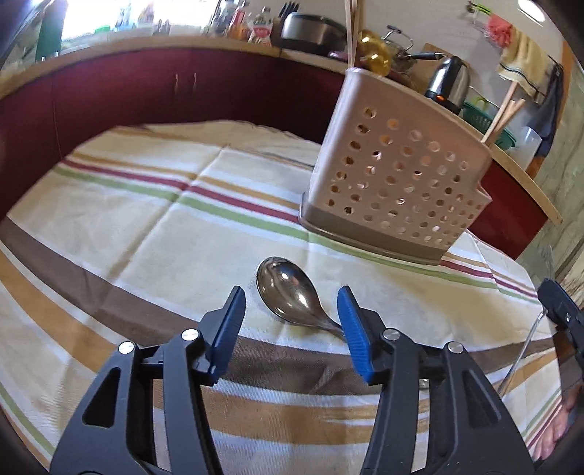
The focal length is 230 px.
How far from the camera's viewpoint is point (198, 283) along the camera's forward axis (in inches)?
5.59

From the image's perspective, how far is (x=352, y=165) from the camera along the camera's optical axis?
16.5cm

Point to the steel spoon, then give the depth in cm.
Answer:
[288, 294], 13.8 cm

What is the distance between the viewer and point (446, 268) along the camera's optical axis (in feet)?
0.766

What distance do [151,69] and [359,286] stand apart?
68.7 centimetres

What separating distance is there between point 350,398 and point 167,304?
13.2 cm

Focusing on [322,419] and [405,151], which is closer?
[322,419]

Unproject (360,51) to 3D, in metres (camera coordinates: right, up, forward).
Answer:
(0.057, 0.154, 0.134)

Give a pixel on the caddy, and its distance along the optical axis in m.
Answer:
(398, 190), 0.171 m

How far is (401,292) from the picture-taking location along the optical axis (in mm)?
186

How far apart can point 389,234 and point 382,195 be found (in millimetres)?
45

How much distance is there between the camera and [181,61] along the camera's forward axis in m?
0.439

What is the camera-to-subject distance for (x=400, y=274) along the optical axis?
20.3cm

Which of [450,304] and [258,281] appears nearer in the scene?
[258,281]

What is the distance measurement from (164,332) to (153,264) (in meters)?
0.053

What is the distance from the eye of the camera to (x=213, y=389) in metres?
0.097

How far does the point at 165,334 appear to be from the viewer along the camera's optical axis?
0.110m

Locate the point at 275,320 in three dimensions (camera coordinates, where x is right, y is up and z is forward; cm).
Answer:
(-1.1, -5.5, 13.9)

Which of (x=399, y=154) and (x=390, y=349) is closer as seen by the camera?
(x=390, y=349)
